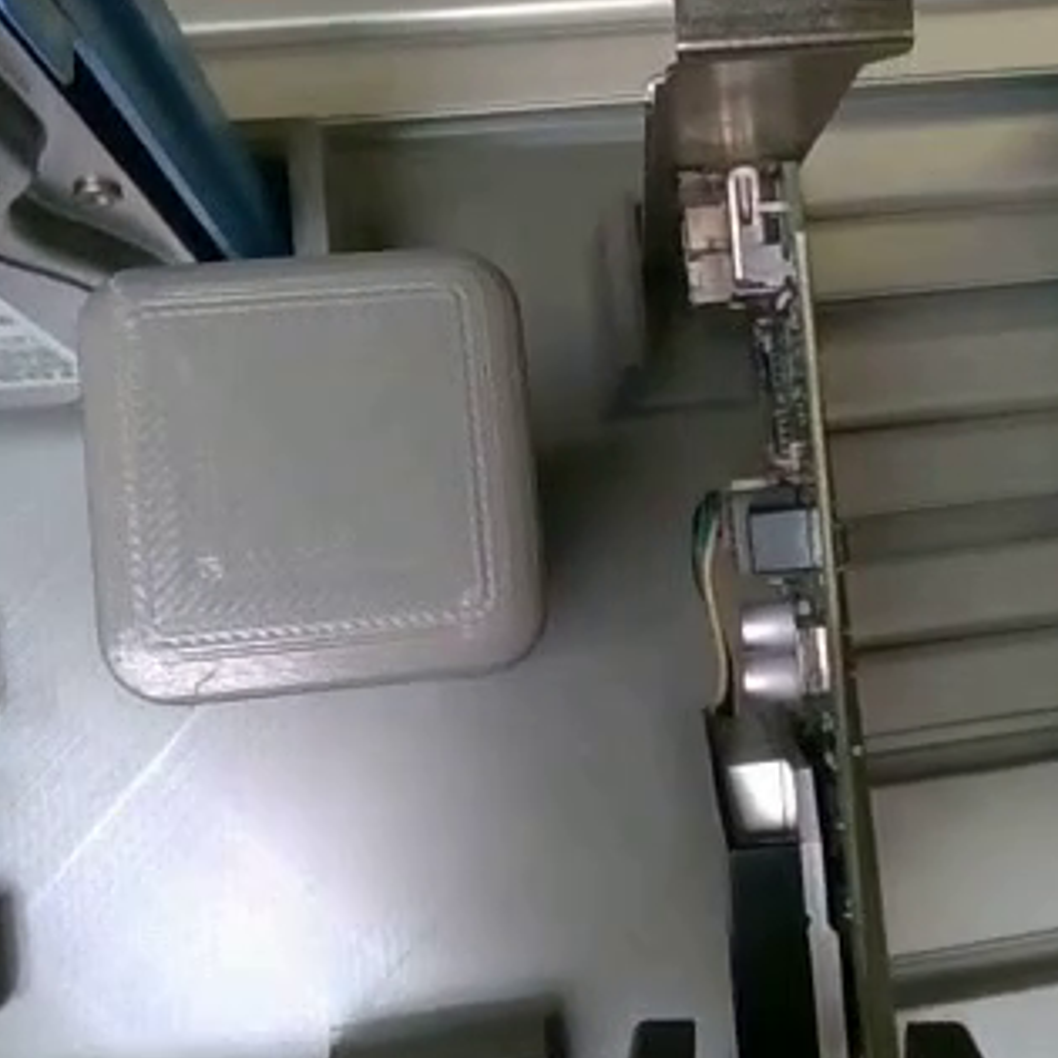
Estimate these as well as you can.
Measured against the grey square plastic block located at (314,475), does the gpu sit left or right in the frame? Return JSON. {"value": "right"}
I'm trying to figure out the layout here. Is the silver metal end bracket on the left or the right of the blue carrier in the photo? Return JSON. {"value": "right"}
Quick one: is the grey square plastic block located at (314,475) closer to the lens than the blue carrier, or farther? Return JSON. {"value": "closer"}
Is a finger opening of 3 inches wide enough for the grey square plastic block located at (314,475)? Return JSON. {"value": true}
